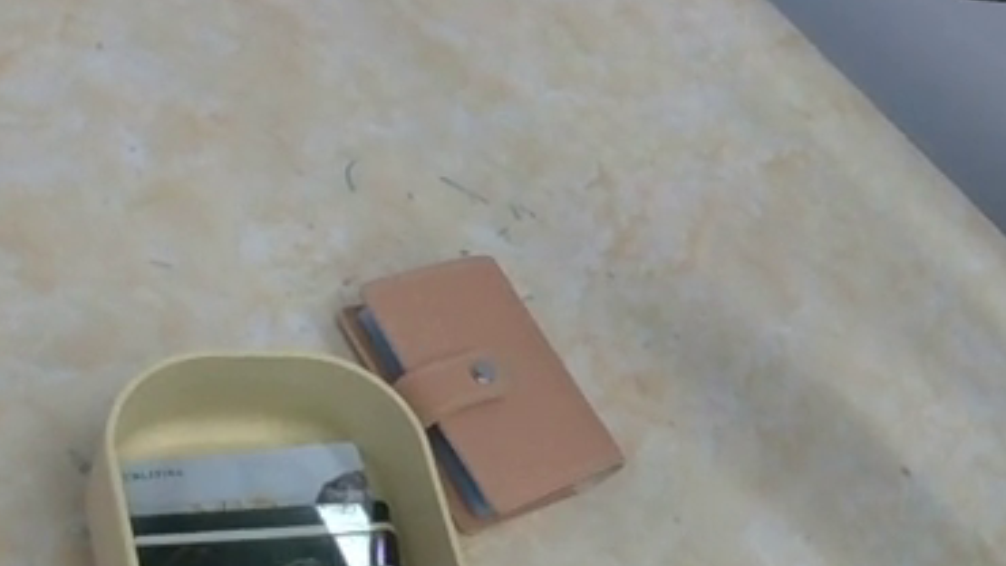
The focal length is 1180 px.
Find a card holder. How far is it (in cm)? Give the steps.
Pixel: (444, 336)
Endpoints: (411, 272), (547, 501)
Apparent span = √((547 - 411)² + (501 - 272)²) = 266 px
Real span ≈ 10.7 cm
Depth = focal length × real span / apparent span = 1180 × 10.7 / 266 = 47.5 cm
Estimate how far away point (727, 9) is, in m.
0.775
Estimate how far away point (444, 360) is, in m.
0.446
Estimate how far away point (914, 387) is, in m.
0.654
